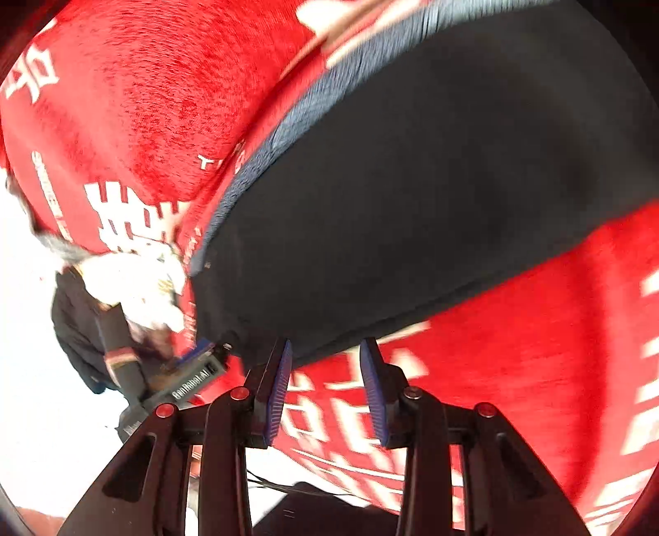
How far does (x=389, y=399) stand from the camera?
0.076m

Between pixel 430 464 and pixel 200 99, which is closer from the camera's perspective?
pixel 430 464

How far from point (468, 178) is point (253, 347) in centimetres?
24.2

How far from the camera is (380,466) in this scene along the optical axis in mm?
159

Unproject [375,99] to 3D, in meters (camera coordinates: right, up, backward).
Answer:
(0.032, 0.115, -0.130)

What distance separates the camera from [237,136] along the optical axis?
288mm

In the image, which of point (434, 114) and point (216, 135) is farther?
point (216, 135)

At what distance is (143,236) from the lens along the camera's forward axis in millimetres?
531

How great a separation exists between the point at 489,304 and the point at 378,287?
0.063 m

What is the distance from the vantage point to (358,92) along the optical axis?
0.455 feet

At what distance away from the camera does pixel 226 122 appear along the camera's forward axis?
0.253 meters

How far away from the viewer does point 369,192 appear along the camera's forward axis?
0.140 metres

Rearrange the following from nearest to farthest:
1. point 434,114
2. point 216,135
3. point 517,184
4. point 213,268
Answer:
point 517,184
point 434,114
point 216,135
point 213,268

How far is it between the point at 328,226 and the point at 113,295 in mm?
784

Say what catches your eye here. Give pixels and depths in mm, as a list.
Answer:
- pants (412, 185): 119 mm
- striped cuff (119, 355): 135 mm

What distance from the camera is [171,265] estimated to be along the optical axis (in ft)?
1.920

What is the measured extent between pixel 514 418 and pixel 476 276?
75mm

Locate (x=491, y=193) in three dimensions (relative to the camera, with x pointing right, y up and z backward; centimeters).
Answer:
(7.3, 3.8, -9.0)
